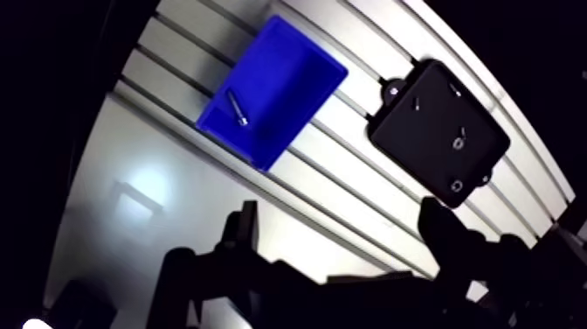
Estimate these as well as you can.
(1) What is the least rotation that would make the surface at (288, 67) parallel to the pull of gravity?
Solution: 88 deg
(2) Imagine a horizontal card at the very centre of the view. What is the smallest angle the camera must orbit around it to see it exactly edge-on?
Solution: 67 deg
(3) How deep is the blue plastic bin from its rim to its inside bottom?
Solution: 2.8 inches
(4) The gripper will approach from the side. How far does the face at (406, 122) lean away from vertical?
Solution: 88 deg
